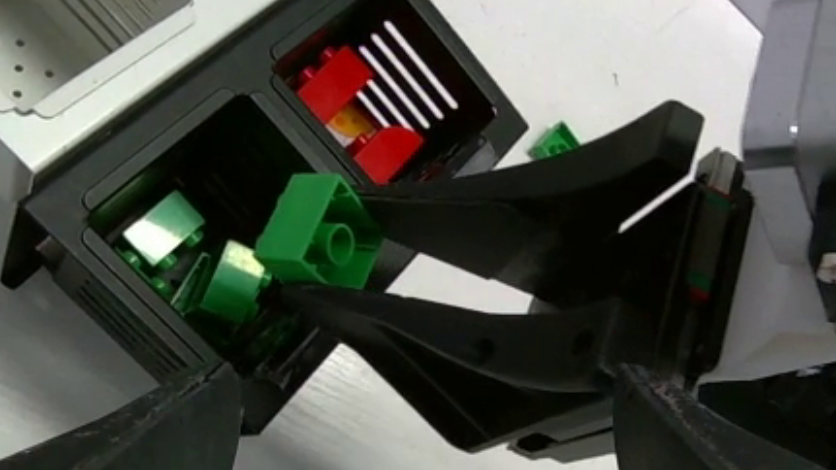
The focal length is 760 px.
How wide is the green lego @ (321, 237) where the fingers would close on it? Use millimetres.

The green lego @ (321, 237) has a width of 38mm.

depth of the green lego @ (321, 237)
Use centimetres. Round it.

The range from the camera to the green lego @ (321, 237) is 23cm.

